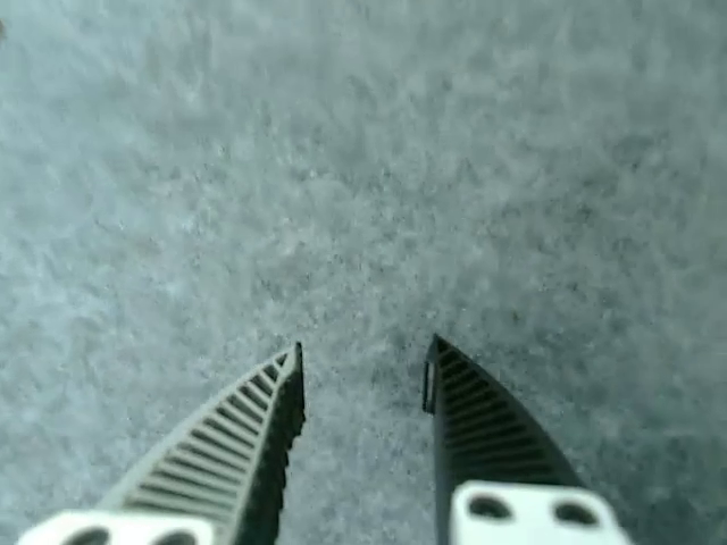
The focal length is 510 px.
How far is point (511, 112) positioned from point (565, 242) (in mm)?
55

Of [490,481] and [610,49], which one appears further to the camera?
[610,49]

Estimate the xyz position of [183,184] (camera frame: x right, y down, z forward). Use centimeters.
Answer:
(-6.9, -3.5, 20.0)

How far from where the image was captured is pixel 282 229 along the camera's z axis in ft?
0.641

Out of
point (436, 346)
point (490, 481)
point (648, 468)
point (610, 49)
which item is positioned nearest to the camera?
point (490, 481)

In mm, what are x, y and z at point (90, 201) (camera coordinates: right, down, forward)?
(-105, -28, 200)

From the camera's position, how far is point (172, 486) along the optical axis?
82mm

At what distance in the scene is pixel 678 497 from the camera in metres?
0.173

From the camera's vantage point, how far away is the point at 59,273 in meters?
0.194

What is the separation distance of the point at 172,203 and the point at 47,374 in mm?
76

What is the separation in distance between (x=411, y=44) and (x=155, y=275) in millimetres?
137

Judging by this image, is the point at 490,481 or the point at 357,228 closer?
the point at 490,481

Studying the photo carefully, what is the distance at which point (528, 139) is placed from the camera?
0.200m

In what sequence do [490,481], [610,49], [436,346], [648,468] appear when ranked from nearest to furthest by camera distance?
[490,481], [436,346], [648,468], [610,49]

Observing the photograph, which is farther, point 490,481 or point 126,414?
point 126,414

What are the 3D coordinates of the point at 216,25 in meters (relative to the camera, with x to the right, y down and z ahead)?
(-0.060, -0.103, 0.213)

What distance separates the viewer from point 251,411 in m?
0.101

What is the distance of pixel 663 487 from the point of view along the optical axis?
0.173 metres

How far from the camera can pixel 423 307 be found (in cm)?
18.8

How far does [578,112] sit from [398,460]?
148mm

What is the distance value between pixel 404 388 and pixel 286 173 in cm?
9.3

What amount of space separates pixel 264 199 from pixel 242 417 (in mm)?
115

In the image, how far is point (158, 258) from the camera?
0.638 feet
